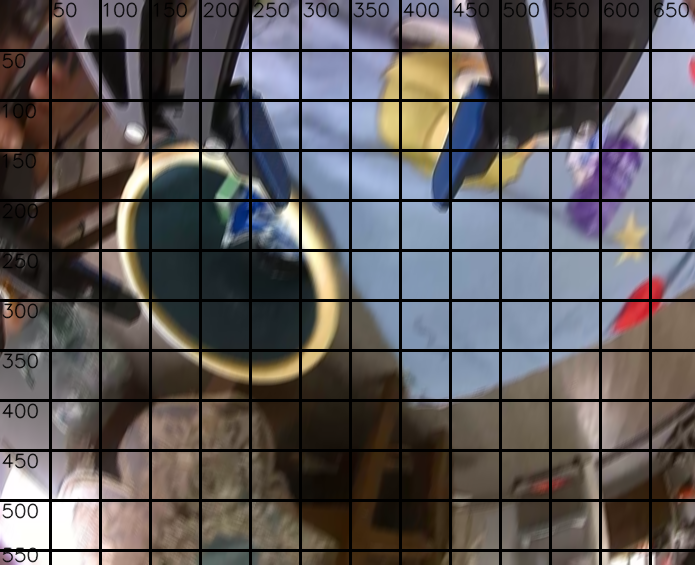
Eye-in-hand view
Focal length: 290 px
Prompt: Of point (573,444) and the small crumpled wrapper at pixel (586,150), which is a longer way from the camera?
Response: point (573,444)

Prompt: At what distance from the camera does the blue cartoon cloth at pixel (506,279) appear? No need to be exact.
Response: 9 inches

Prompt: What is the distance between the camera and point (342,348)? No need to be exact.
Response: 25 inches

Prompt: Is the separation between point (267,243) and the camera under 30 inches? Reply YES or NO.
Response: YES

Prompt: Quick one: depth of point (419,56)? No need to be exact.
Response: 6 inches

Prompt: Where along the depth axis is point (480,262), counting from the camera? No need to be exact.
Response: 8 inches

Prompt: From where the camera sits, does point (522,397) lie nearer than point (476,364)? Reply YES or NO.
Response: NO

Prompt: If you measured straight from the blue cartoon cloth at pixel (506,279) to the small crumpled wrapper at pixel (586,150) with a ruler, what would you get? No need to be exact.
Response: 5 inches

